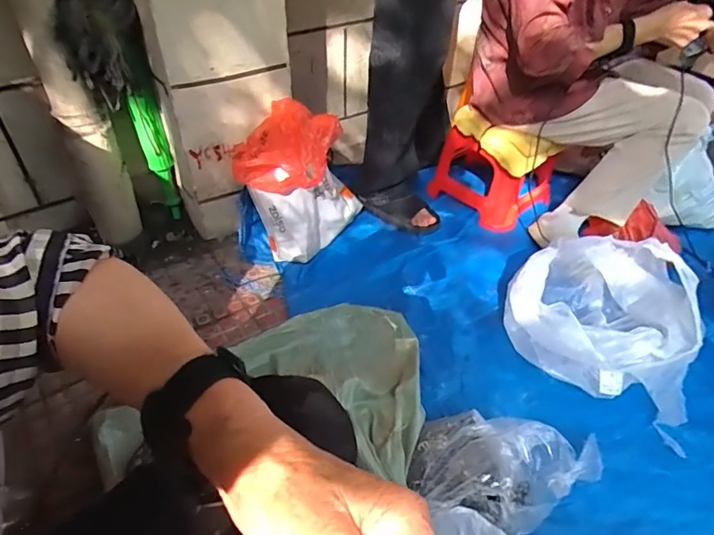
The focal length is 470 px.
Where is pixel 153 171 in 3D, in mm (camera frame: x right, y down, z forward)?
(-534, -251, 1215)

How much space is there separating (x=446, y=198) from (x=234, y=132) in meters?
0.651

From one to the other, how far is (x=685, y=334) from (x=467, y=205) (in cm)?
62.8

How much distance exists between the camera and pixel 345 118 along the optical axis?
157.0 cm

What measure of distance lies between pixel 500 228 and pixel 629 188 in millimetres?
335

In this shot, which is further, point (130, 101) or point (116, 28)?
point (130, 101)

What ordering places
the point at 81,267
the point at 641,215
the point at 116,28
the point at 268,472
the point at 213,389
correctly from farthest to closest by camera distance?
1. the point at 641,215
2. the point at 116,28
3. the point at 81,267
4. the point at 213,389
5. the point at 268,472

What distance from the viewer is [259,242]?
1257 millimetres

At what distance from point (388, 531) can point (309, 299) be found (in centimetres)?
95.8

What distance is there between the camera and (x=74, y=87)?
0.979m

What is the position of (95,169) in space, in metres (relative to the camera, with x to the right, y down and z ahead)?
(-0.619, -0.231, 1.091)

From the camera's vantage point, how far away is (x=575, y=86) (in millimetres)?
1122

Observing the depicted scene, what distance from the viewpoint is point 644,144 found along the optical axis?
3.724 ft

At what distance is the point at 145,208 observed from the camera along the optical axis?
1.283m

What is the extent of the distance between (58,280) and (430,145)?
125.0 cm

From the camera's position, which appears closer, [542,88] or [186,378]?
[186,378]

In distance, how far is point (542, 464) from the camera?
2.409ft

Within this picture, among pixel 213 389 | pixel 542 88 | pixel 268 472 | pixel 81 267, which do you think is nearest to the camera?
pixel 268 472

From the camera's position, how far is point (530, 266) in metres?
1.000

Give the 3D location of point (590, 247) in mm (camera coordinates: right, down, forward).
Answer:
(561, -49, 1163)

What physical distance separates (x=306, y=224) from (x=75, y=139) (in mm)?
547

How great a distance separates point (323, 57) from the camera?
4.621ft

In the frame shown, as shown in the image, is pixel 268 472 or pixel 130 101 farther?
pixel 130 101
